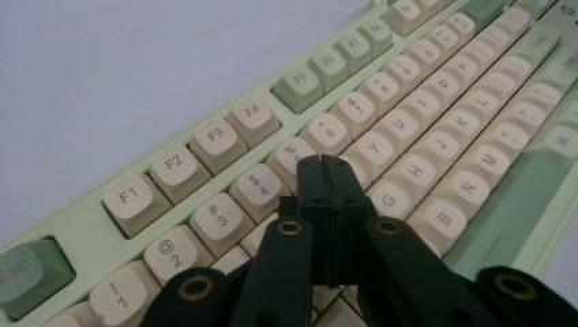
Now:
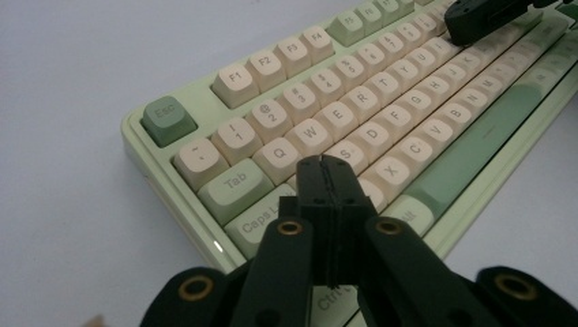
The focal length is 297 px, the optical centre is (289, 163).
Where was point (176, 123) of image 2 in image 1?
[34, 286]
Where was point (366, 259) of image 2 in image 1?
on the gripper
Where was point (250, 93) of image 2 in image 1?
[155, 211]
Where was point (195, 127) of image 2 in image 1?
[72, 276]
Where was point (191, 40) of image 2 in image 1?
[116, 97]
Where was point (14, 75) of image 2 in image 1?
out of view
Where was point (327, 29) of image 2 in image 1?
[273, 88]
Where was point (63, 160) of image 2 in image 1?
out of view
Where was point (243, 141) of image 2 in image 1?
[129, 308]
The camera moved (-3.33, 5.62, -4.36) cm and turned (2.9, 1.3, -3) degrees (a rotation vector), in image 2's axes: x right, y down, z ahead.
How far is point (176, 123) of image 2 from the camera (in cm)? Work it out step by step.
In image 1: (34, 286)
Lens distortion: small
Without the rotation = (34, 286) rotated by (-2.9, -1.3, 3) degrees = (9, 292)
Shift in y = 292 - 123 = 169 px
Pixels from centre = 292 - 163 = 129 px
Depth = (focal length · move down - pixels from centre · move ahead) / shift = (297 · 5.62 - 129 · (-4.36)) / 169 = (1669.14 - (-562.44)) / 169 = 2231.58 / 169 = 13.2 cm
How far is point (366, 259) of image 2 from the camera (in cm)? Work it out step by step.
In image 1: it moves with the camera, so can't triangulate
Depth ≈ 6.7 cm
